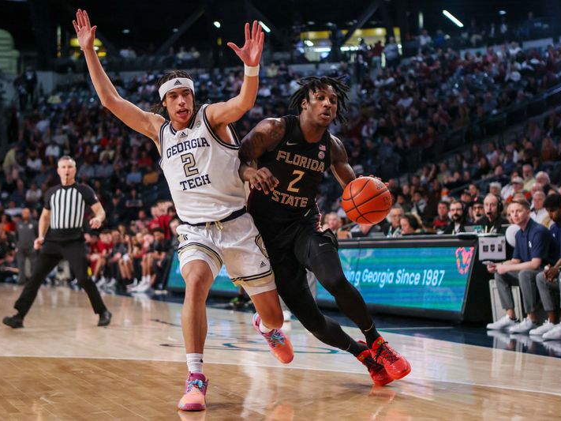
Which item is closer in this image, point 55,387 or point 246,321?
point 55,387

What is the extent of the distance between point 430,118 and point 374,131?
1.61m

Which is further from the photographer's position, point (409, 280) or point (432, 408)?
point (409, 280)

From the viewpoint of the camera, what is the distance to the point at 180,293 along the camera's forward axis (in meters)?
14.7

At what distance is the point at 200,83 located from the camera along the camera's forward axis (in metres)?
26.8

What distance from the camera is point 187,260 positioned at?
4.57 metres

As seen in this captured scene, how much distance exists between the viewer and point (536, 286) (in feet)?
26.5

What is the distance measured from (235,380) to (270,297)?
699 mm

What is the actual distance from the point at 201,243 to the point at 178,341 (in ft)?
9.85

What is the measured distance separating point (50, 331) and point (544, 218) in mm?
6089

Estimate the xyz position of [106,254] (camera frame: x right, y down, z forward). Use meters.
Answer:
(-4.09, 1.03, 17.48)

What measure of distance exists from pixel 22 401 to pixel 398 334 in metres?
4.47

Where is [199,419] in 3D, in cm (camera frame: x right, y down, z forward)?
(-43, 109, 392)

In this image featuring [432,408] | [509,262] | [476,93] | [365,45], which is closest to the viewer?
[432,408]

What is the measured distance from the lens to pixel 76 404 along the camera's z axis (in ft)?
14.2

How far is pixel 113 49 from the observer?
32.7 m

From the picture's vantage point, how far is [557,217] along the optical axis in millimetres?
8055

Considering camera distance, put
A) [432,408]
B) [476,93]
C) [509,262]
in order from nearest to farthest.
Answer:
[432,408] < [509,262] < [476,93]

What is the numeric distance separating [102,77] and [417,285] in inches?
221

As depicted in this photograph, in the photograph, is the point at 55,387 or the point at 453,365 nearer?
the point at 55,387

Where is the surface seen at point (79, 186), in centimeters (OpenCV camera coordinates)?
(-240, -29, 890)

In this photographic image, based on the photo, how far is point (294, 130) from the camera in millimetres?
4993

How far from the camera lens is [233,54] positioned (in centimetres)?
2930
